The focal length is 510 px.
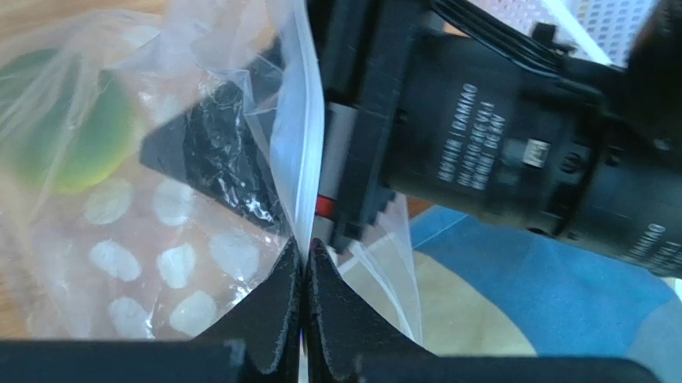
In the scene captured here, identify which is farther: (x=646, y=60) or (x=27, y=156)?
(x=27, y=156)

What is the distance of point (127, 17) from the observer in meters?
0.310

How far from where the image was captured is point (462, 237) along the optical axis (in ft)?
1.259

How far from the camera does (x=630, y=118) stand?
0.424 feet

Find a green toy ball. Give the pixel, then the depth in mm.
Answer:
(49, 130), 283 mm

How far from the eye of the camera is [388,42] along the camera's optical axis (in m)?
0.142

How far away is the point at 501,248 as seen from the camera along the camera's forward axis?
370 mm

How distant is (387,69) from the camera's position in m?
0.143

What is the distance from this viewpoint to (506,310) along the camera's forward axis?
0.333 meters

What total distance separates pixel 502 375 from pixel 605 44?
0.621 meters

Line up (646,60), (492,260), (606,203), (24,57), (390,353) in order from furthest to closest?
(492,260)
(24,57)
(606,203)
(646,60)
(390,353)

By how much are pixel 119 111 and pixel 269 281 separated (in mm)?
223

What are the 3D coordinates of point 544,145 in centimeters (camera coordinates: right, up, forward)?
(5.6, 1.3, 14.6)

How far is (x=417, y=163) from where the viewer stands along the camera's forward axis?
15.8 cm

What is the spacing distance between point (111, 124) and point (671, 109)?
26.9cm

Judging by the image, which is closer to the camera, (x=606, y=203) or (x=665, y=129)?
(x=665, y=129)

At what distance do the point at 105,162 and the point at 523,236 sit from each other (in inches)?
11.33

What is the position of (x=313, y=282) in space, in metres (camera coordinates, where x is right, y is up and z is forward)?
(-0.006, -0.019, 0.109)
